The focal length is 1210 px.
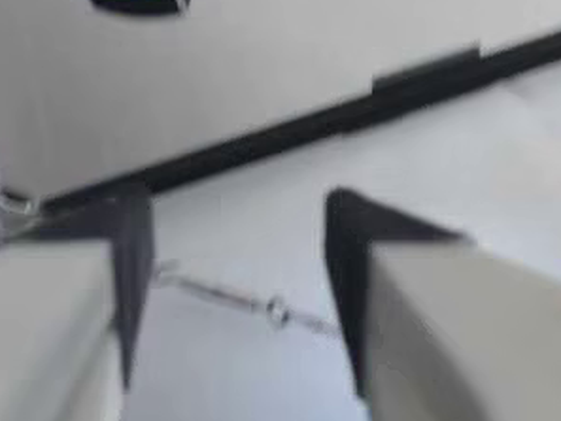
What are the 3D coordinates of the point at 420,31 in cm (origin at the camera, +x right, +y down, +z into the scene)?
(9.2, -11.8, 79.0)

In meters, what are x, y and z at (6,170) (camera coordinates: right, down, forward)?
(-0.184, -0.027, 0.805)

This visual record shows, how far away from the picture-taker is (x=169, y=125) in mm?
802

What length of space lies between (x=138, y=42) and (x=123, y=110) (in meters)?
0.048

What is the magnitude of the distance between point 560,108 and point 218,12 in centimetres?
22.4

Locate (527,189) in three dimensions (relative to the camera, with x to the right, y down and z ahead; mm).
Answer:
(148, -13, 723)

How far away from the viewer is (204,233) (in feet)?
2.404

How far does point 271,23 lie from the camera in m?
0.775

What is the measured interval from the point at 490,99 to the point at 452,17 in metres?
0.062

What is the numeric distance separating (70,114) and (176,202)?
10.3cm

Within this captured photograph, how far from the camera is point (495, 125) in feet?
2.482

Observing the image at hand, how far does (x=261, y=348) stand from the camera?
2.177 ft

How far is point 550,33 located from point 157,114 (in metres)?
0.266

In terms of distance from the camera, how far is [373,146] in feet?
2.484

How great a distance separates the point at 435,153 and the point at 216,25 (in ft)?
0.534

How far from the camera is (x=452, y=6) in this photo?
2.574 feet

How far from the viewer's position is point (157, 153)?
31.88 inches

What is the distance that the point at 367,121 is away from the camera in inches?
30.12
